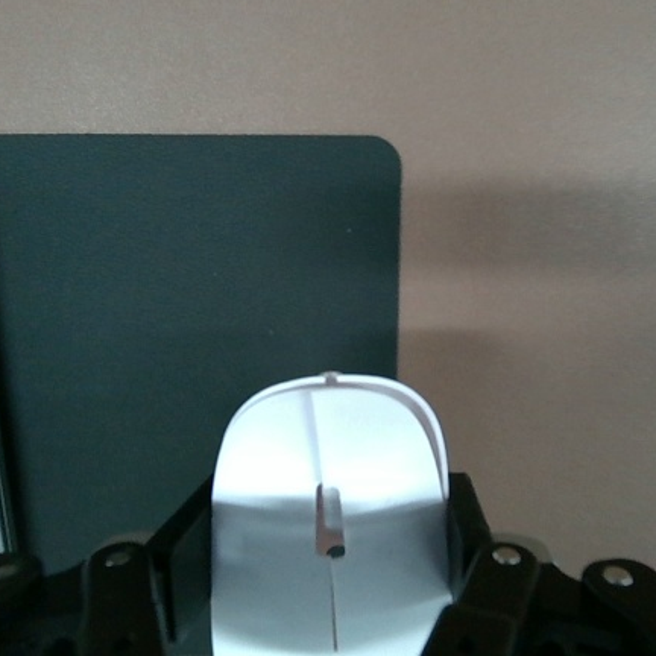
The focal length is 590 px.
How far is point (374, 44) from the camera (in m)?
0.197
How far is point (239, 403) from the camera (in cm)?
21.4
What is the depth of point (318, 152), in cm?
20.2
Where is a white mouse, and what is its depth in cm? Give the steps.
Location: (330, 556)
Opposite edges: (213, 515), (446, 513)
Size in pixels = √((446 − 213)² + (515 − 513)²) = 233 px
Real size ≈ 5.1 cm
Depth = focal length × real size / size in pixels = 590 × 5.1 / 233 = 12.9 cm
